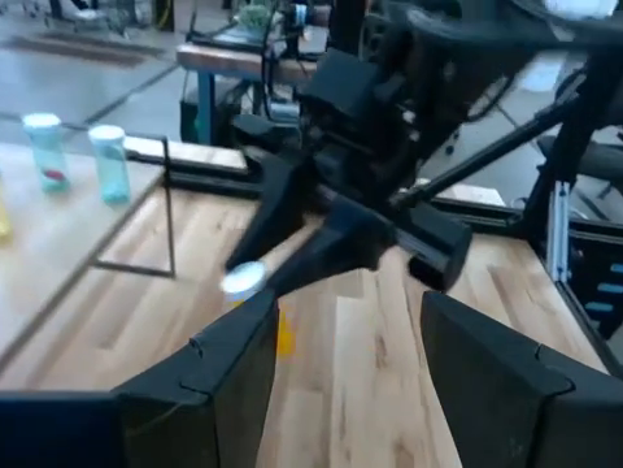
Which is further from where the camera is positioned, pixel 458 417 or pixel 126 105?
pixel 126 105

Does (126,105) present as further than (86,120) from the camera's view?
Yes

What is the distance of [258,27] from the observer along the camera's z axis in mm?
1886

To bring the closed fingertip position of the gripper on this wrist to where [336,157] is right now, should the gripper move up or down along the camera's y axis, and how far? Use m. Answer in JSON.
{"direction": "up", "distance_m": 0.069}

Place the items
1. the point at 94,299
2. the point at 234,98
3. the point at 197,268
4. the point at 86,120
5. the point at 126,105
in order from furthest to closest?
the point at 126,105 → the point at 86,120 → the point at 234,98 → the point at 197,268 → the point at 94,299

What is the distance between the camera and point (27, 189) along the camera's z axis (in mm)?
372

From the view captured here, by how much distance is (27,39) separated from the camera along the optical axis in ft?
14.39

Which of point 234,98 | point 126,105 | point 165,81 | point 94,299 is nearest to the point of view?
point 94,299

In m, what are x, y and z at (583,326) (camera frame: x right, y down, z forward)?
(0.345, 0.118, 0.522)

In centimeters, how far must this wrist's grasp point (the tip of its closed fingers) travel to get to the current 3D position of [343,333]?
37.2

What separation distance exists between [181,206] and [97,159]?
298 millimetres

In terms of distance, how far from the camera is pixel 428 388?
42.1cm

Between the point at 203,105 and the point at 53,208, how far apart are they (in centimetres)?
144.5

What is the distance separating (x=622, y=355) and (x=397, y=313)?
66.58 inches

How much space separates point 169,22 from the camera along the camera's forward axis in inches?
212.63

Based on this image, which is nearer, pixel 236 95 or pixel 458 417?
pixel 458 417

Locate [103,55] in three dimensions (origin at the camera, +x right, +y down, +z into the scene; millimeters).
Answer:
(-2100, -1800, 4262)

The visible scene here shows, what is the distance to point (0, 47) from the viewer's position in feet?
13.31

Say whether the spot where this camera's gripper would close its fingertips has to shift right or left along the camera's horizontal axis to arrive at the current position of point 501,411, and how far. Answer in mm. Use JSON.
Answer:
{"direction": "right", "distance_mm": 20}

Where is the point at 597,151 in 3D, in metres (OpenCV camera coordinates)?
(1.386, -0.399, 1.994)

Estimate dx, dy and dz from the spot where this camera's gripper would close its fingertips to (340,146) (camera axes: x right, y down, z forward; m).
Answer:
(0.007, -0.076, 0.163)

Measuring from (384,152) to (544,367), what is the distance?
0.21m

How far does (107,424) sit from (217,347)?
38mm

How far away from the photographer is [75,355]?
1.332 ft

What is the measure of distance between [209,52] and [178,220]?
1158 millimetres

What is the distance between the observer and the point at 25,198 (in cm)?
36.0

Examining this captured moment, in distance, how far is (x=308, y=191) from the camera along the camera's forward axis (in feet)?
0.93
